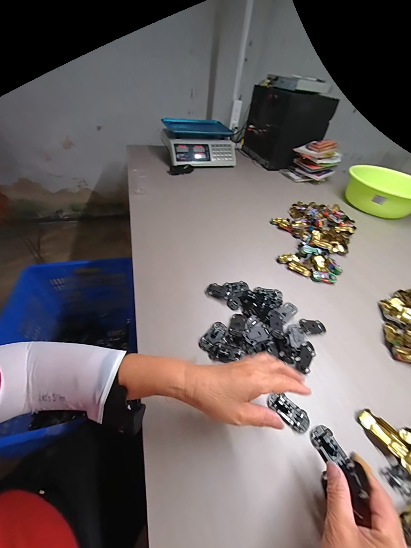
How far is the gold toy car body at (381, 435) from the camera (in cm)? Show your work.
Edge pixels: (358, 411), (407, 454)
Physical size ~ 10.1 cm
Size in the image = sqrt((407 - 358)**2 + (454 - 411)**2) = 65 px
Focal length ~ 200 px
Distance from the camera = focal length * physical size / size in the image = 200 * 10.1 / 65 = 31.1 cm
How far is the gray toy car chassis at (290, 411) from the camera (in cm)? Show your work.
Edge pixels: (269, 394), (307, 430)
Physical size ~ 8.4 cm
Size in the image = sqrt((307 - 269)**2 + (430 - 394)**2) = 52 px
Distance from the camera = focal length * physical size / size in the image = 200 * 8.4 / 52 = 32.3 cm
